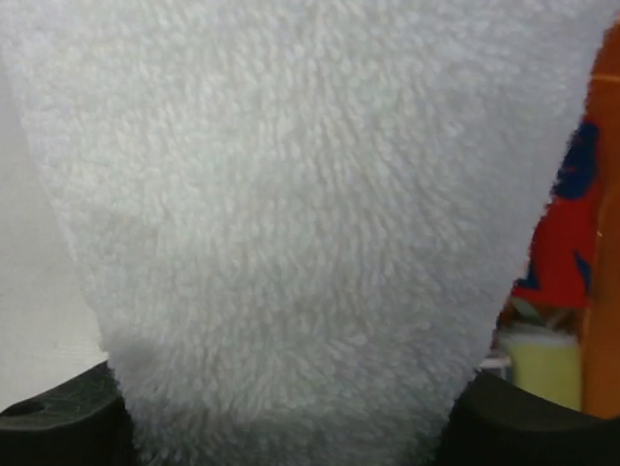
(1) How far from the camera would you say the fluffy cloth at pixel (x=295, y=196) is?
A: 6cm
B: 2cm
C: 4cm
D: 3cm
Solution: A
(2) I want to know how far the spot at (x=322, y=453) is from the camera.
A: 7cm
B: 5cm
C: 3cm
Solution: A
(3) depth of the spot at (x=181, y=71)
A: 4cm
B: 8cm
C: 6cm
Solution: C
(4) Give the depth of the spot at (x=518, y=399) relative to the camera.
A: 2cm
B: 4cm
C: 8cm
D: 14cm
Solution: C
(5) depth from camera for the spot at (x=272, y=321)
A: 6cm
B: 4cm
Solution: A
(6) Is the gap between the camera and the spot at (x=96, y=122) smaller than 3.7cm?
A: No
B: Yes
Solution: A
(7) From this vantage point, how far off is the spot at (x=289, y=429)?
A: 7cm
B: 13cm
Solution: A
